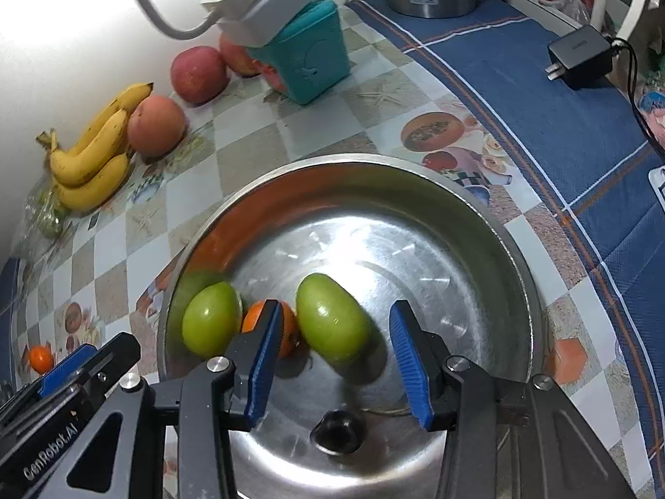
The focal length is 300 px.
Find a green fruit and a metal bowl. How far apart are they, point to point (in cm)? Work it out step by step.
Green fruit: at (333, 323), depth ~ 14.8 cm
Metal bowl: at (388, 227), depth ~ 19.5 cm
Difference across the image ~ 6.1 cm
Depth difference = 19.5 - 14.8 = 4.7 cm
Straight-line distance = sqrt(difference across the image**2 + depth difference**2) = sqrt(6.1**2 + 4.7**2) = 7.7 cm
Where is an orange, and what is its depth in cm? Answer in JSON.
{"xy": [292, 339], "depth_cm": 16.7}
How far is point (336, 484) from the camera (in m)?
0.14
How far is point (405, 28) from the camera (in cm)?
29.2
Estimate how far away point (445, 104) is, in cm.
22.7
